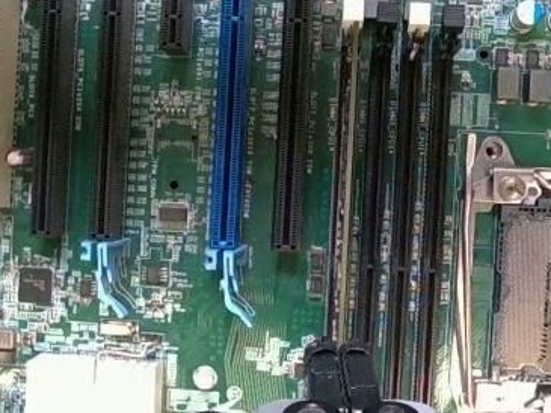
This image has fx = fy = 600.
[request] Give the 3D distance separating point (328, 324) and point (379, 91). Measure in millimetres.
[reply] It's about 80 mm.
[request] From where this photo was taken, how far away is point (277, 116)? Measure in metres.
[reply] It's 0.201 m away.
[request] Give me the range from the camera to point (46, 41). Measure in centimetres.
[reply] The depth is 19.7 cm.
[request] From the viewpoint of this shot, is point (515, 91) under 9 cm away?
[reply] no
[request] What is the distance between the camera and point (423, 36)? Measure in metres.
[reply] Around 0.183 m.
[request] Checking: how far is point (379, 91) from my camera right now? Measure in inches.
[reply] I'd say 7.7 in.
